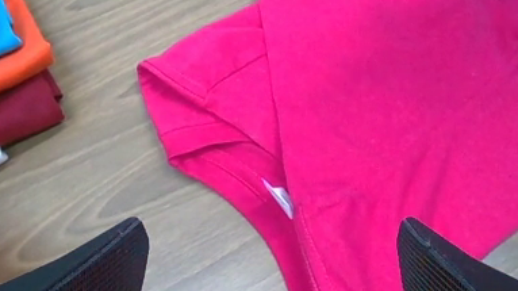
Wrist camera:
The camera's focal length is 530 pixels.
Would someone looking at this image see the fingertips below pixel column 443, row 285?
no

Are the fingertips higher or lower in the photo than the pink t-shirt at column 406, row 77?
lower

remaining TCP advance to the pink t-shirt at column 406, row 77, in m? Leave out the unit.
0.206

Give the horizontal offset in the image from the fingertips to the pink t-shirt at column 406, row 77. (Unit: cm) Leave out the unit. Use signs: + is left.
-8.8

